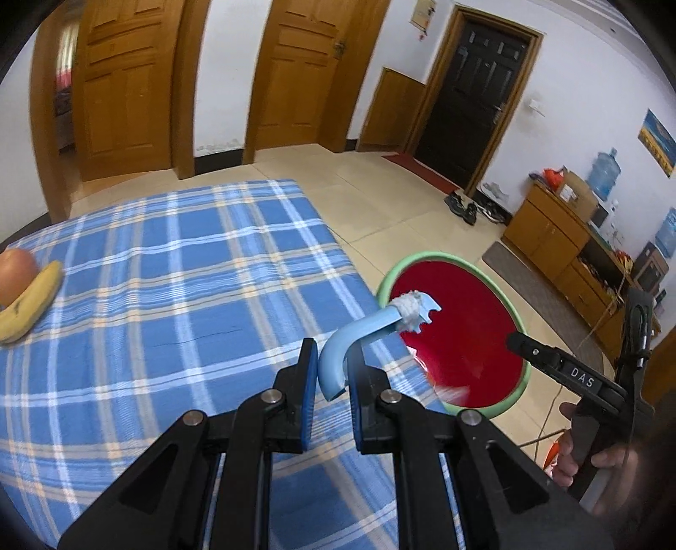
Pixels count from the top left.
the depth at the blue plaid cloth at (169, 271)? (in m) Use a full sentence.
The distance between the lens and the blue plaid cloth at (169, 271) is 0.22 meters.
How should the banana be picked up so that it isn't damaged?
Grip it gently around the middle, without squeezing hard enough to bruise it.
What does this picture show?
A black two-jawed gripper holds a bent light-blue object over a table with a blue plaid cloth, in a room with wooden doors, a cabinet and a red container with a green rim.
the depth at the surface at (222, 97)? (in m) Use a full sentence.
The surface at (222, 97) sits 1.11 meters from the camera.
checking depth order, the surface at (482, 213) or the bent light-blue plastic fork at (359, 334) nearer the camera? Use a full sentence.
Measured from the camera, the closer of the surface at (482, 213) and the bent light-blue plastic fork at (359, 334) is the bent light-blue plastic fork at (359, 334).
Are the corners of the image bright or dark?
Dark
